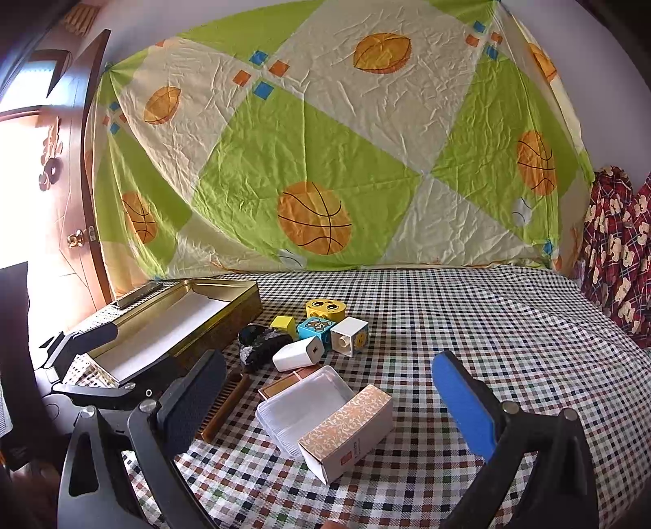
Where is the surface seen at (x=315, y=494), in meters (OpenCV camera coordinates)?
(-0.010, 0.155, 0.131)

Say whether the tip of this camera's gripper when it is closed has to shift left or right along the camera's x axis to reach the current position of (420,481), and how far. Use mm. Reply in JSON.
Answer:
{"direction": "right", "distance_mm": 66}

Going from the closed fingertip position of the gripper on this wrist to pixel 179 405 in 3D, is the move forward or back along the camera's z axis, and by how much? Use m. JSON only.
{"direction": "back", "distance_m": 0.063}

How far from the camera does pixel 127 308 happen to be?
0.47m

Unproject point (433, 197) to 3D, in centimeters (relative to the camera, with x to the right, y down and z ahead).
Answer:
(21.5, -16.9, 46.3)

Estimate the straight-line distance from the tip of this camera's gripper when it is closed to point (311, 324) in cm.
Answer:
18.2

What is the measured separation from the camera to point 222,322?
318 mm

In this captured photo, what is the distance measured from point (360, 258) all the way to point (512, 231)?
0.37 metres

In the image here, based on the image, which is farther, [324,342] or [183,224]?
[183,224]

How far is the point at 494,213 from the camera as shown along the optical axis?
0.45 meters

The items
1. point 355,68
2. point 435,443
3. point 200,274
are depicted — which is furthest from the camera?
point 200,274

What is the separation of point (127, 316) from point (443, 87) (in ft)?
2.49

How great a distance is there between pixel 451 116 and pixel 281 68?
380 mm

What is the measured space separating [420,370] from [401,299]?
0.598 feet

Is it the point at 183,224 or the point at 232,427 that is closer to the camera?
the point at 232,427

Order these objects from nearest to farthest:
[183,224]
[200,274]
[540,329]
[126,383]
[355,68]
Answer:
[126,383], [540,329], [355,68], [183,224], [200,274]

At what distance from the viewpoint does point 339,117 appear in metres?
0.43

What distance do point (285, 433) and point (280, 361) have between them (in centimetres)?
10.0

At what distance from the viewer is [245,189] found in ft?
1.65

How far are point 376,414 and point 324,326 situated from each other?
0.15 meters

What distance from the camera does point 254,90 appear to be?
1.362 ft

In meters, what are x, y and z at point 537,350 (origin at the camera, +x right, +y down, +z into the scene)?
(0.270, 0.092, 0.230)

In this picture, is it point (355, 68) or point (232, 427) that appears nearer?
point (232, 427)

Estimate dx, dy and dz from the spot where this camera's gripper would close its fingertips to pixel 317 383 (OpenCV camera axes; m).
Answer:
(-0.010, 0.051, 0.069)

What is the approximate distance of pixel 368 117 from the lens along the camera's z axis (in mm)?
422

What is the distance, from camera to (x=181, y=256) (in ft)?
1.96

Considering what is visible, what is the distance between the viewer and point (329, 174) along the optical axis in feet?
1.55
